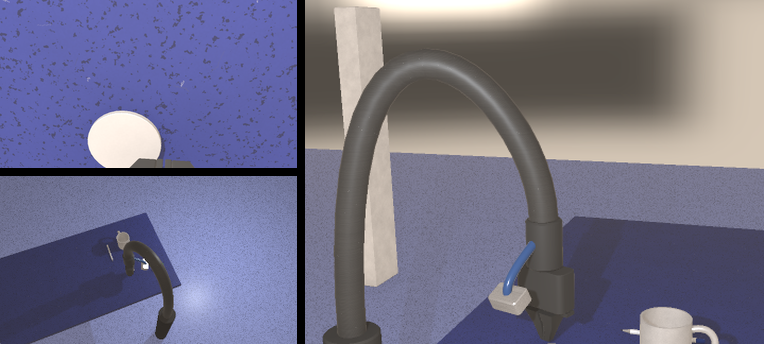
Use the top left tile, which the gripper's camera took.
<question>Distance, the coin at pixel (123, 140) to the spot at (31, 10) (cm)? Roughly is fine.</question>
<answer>Straight line: 5 centimeters.</answer>
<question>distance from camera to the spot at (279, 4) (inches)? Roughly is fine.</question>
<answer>Roughly 3 inches from the viewpoint.</answer>
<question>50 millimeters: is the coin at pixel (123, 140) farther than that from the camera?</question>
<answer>Yes.</answer>
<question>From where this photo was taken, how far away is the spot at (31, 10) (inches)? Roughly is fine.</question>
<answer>Somewhere near 4 inches.</answer>
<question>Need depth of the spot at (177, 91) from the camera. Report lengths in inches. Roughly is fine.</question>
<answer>Maybe 4 inches.</answer>
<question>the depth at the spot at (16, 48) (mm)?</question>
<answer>About 98 millimeters from the camera.</answer>
